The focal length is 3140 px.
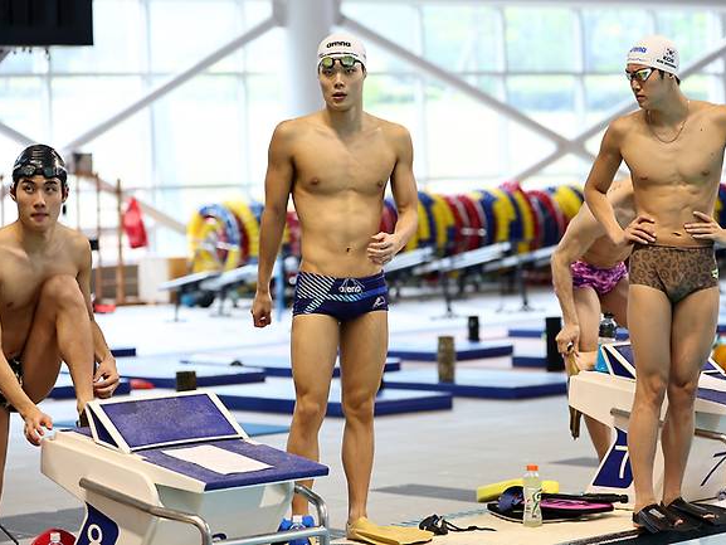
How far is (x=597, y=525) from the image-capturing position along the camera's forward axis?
1262 centimetres

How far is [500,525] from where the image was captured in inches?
506

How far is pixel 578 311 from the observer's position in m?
15.4

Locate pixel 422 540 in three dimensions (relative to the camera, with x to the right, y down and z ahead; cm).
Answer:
(22, 102, 1193)

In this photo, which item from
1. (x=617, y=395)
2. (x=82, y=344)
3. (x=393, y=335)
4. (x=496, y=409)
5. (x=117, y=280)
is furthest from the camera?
(x=117, y=280)

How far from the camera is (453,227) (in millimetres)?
49716

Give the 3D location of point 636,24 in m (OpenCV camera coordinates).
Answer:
(5.86, -5.32, 67.36)

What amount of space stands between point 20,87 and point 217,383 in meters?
27.9

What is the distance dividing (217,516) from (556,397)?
15.7m

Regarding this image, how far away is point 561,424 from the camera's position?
22.0 metres

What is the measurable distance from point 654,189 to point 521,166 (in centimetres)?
5230

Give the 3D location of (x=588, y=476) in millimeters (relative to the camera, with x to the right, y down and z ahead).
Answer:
(1252, 1133, 17451)

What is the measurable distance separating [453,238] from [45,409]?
2579 centimetres

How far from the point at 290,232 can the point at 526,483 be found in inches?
1265

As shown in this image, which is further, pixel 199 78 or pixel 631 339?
pixel 199 78

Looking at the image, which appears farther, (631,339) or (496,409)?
(496,409)

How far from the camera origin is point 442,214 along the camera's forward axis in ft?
163

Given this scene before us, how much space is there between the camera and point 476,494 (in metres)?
16.4

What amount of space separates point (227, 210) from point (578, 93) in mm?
20564

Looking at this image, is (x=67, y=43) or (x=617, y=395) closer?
(x=617, y=395)

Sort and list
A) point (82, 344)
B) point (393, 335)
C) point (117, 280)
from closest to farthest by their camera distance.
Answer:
point (82, 344) < point (393, 335) < point (117, 280)

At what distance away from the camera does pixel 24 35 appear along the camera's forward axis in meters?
25.2

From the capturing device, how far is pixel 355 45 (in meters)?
12.1
